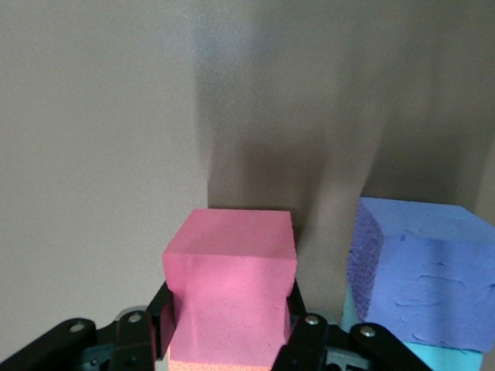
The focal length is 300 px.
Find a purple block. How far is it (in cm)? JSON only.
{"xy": [421, 266], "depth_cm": 14.0}
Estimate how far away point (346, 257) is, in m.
0.21
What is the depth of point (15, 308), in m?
0.24
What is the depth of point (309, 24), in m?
0.17
